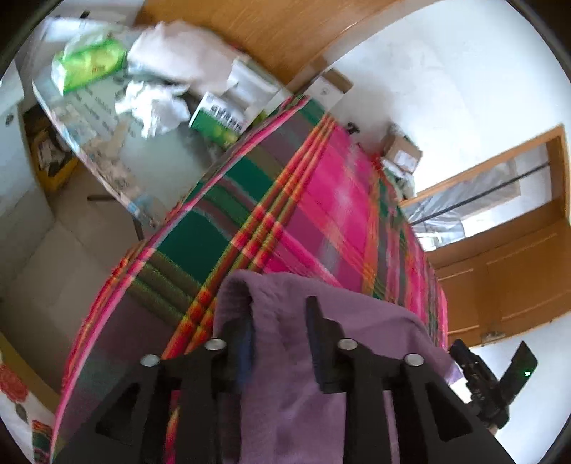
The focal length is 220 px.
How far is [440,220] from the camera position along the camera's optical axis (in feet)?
5.18

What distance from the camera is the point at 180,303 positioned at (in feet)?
0.37

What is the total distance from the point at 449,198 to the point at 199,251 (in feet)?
6.34

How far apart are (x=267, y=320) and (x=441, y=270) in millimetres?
2014

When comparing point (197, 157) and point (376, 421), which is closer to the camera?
point (376, 421)

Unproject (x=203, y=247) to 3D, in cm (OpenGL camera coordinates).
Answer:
(-5.1, -0.1, -13.3)

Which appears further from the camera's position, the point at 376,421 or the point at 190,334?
the point at 190,334

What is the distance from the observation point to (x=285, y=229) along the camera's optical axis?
18.5 centimetres

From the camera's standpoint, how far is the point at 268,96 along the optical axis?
11.04 inches

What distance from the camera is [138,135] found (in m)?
0.23

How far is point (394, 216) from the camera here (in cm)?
40.7

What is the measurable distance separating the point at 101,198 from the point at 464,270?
7.704 ft

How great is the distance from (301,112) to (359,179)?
142mm

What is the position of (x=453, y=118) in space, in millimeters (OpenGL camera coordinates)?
(938, 702, -792)

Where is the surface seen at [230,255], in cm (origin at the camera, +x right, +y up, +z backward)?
(-3.6, -0.7, -14.4)

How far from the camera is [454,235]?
161.0 cm

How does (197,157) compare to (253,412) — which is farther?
(197,157)

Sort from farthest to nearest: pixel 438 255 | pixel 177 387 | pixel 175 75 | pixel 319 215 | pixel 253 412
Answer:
pixel 438 255 → pixel 175 75 → pixel 319 215 → pixel 253 412 → pixel 177 387

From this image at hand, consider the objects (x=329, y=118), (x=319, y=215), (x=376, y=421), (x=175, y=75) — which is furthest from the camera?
(x=329, y=118)

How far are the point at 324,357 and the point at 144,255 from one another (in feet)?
0.36

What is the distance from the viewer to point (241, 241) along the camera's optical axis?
0.15m

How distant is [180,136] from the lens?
282mm

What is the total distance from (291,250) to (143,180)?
0.21 metres
